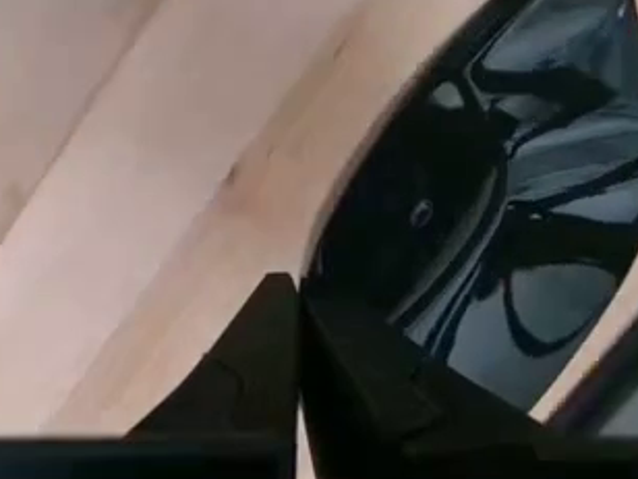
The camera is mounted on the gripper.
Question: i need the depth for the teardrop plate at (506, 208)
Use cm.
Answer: 11.5 centimeters

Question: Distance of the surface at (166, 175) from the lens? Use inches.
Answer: 8.0 inches

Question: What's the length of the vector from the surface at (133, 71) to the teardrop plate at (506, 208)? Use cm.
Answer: 12.3 centimeters

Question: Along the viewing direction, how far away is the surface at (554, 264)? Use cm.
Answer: 12.4 centimeters

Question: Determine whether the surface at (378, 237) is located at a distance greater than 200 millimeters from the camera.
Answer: no

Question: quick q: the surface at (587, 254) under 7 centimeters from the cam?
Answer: no

